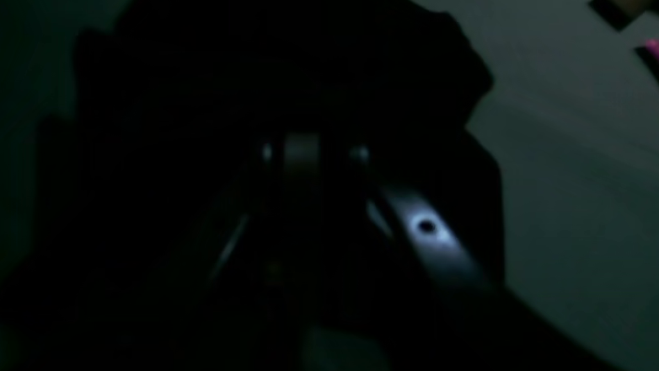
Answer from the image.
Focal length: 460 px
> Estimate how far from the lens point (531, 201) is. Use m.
0.297 meters
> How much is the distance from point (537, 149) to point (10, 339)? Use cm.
31.7 centimeters
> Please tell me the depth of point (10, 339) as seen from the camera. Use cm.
20.5 centimeters
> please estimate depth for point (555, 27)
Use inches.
14.2 inches
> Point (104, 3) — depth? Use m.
0.279 meters
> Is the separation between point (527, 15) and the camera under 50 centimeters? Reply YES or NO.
YES
